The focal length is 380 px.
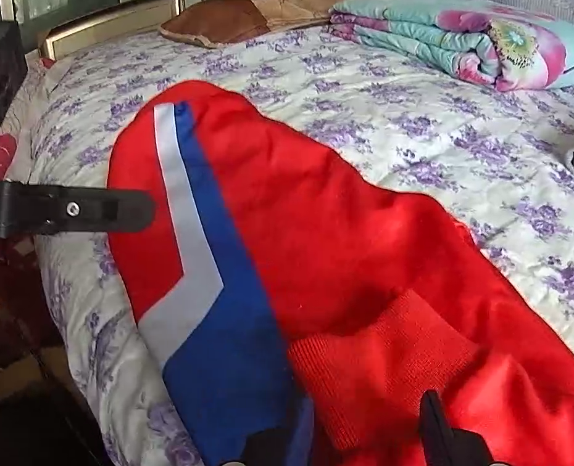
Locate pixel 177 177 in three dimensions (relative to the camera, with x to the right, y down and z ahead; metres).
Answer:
(-0.079, -0.041, 0.264)

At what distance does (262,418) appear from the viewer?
143mm

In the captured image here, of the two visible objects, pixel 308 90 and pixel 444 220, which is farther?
pixel 308 90

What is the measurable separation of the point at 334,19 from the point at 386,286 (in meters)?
0.72

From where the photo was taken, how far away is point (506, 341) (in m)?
0.16

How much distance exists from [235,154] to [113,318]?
0.457 feet

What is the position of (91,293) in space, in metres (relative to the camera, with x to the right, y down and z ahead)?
(-0.129, 0.033, 0.224)

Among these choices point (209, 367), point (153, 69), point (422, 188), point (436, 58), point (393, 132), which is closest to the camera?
point (209, 367)

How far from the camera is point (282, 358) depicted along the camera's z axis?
17.0cm

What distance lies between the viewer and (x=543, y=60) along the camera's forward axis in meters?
0.45

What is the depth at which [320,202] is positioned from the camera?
0.25 m

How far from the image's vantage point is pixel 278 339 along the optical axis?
0.18 meters

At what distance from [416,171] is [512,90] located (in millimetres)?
309

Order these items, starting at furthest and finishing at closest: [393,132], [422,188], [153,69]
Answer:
1. [153,69]
2. [393,132]
3. [422,188]

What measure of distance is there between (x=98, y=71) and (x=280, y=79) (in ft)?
1.37

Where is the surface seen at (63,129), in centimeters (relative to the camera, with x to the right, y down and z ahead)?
(-29.8, -14.7, 42.6)

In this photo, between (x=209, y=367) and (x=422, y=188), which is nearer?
(x=209, y=367)

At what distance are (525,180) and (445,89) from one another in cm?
20.1

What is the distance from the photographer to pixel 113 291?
0.724ft

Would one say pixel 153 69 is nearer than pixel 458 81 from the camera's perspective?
No

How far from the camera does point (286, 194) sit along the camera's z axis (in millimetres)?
254

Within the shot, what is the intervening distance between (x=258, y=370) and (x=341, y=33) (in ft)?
2.40

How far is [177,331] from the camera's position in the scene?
0.18m
